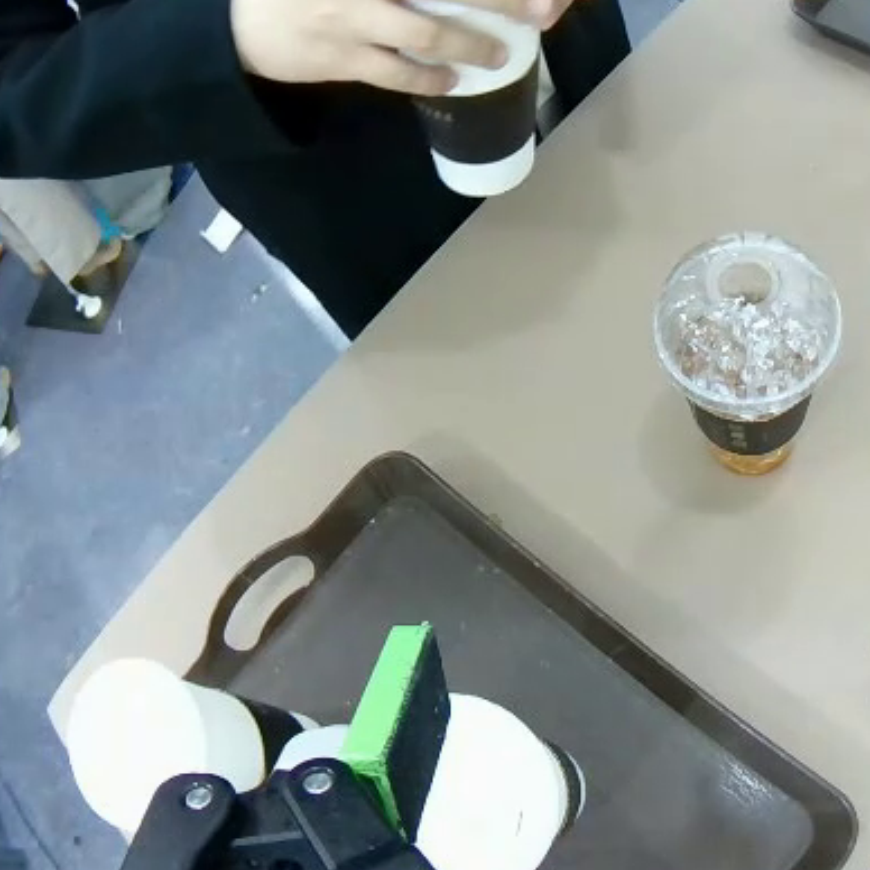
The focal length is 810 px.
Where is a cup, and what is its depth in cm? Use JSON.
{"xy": [747, 312], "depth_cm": 36.2}
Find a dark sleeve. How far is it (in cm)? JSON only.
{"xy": [34, 90], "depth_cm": 36.9}
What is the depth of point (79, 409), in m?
1.845
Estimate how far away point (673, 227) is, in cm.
59.1
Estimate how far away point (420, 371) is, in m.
0.591
